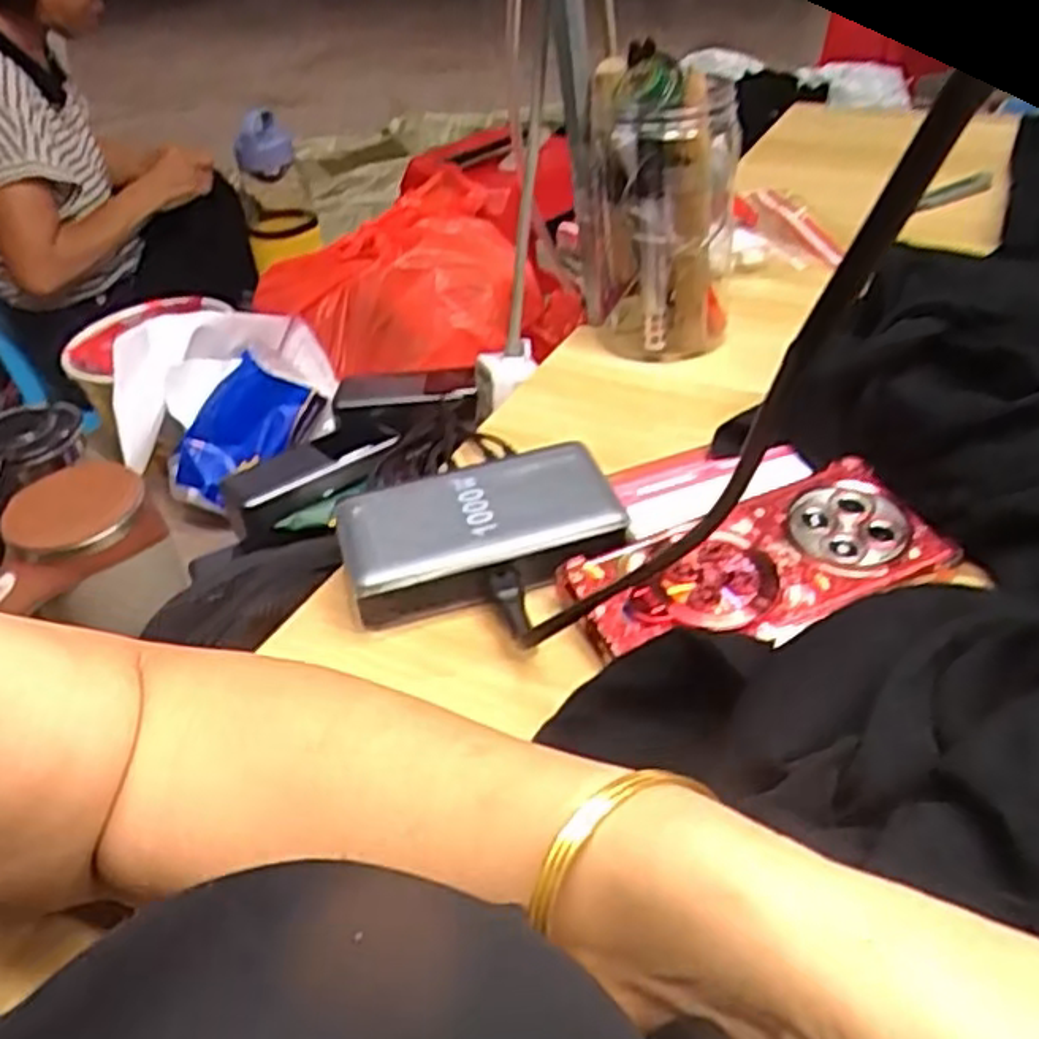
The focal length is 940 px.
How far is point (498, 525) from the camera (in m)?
0.43
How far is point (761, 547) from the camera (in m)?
0.40
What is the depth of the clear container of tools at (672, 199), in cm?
56.5
